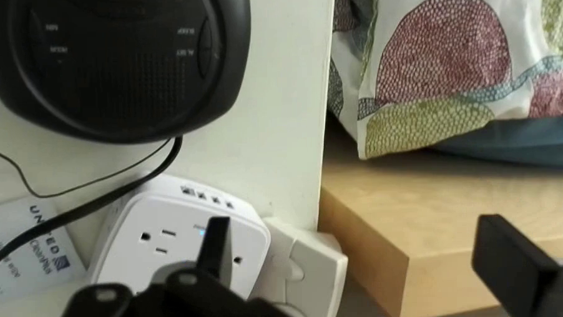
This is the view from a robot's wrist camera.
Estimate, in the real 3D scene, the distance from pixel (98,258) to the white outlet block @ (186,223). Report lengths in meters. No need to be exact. 0.06
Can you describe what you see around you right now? I see a white surface holding a black device with small labelled buttons, a white block with power outlets, a black cable and a printed paper. To the right is a light wooden surface with patterned fabric in red, green and white above it. Black gripper parts show along the bottom and right edges.
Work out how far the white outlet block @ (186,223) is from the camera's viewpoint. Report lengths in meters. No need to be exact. 0.28
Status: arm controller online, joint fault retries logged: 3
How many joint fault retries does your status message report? 3 retries.
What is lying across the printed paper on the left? A black cable.
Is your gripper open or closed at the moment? My gripper is open.
